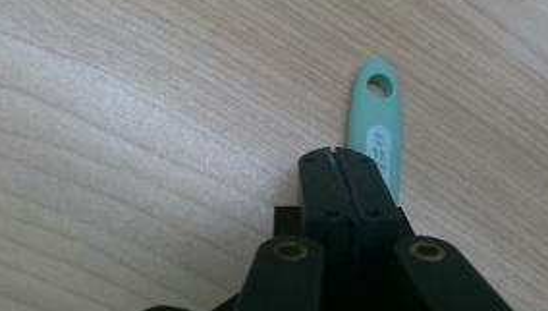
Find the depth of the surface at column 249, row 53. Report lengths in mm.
121mm
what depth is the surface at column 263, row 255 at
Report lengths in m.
0.069m
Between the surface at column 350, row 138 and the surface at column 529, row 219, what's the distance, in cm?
5.9cm
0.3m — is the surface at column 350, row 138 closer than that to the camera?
Yes
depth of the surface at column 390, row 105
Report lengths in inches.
4.6in
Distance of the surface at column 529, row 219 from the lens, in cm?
11.9cm
